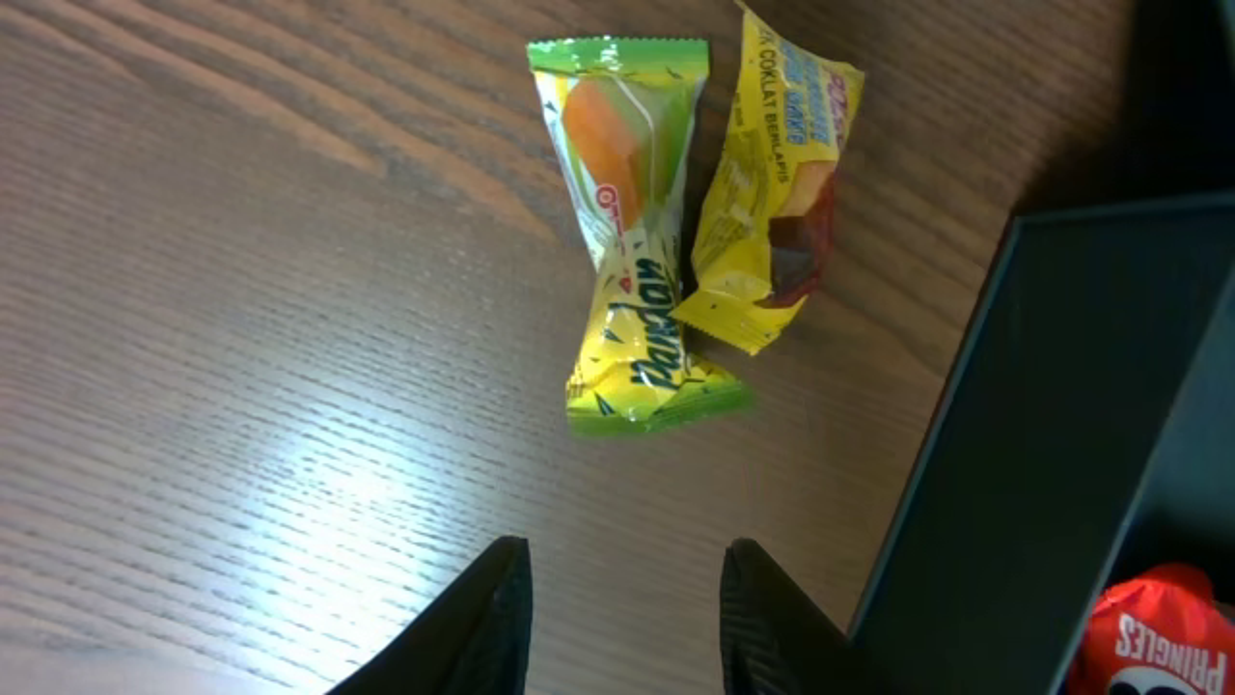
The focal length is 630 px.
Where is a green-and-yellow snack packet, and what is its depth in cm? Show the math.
Position in the image: (620, 85)
Edge pixels: (618, 39), (660, 427)
Span in pixels = √((660 − 618)² + (427 − 39)²) = 390 px
Real span ≈ 12.3 cm
Distance from the camera = focal length × real span / span in pixels = 630 × 12.3 / 390 = 19.9 cm
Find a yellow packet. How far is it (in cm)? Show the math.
Position in the image: (765, 221)
Edge pixels: (737, 345), (804, 51)
Span in pixels = √((804 − 737)² + (345 − 51)²) = 302 px
Real span ≈ 9.1 cm
Distance from the camera = focal length × real span / span in pixels = 630 × 9.1 / 302 = 19.0 cm
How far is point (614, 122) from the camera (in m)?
0.185
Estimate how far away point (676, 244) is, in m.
0.197
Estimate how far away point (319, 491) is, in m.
0.213
